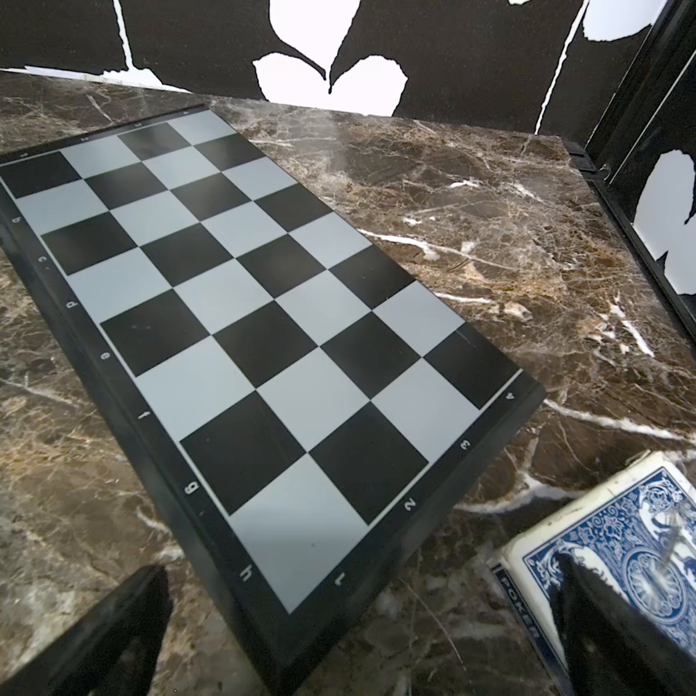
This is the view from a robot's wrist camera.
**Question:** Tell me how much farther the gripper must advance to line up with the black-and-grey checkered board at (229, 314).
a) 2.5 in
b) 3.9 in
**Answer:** b

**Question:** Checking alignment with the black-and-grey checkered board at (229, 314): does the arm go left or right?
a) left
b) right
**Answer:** a

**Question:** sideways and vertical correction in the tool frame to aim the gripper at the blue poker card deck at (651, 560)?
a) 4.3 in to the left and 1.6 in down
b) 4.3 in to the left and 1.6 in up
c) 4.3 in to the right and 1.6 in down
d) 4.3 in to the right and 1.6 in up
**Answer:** c

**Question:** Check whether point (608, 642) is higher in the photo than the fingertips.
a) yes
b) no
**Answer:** b

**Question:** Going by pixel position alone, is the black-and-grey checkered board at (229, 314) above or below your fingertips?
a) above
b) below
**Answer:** a

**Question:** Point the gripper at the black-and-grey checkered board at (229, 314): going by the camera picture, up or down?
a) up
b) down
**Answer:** a

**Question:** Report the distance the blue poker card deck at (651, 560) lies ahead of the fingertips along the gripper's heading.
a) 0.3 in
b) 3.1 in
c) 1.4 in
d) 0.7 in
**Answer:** c

